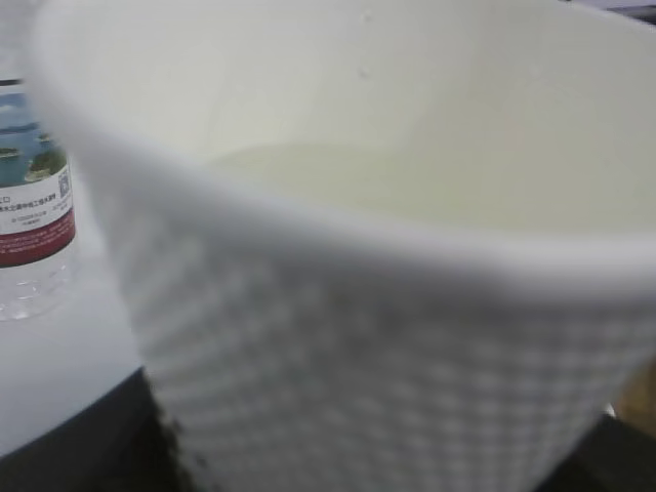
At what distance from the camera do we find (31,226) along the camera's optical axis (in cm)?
25.4

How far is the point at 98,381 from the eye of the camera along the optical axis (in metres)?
0.228

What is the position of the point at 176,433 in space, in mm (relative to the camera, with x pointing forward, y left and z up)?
(88, 27, -35)

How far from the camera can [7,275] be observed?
0.253 metres

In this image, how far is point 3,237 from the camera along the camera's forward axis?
25.0cm

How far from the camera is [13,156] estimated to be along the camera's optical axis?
24.5 cm

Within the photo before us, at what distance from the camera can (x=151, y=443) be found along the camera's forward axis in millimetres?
77

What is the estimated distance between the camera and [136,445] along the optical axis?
0.073 m

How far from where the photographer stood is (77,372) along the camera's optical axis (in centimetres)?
23.0

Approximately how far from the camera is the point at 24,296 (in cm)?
25.7
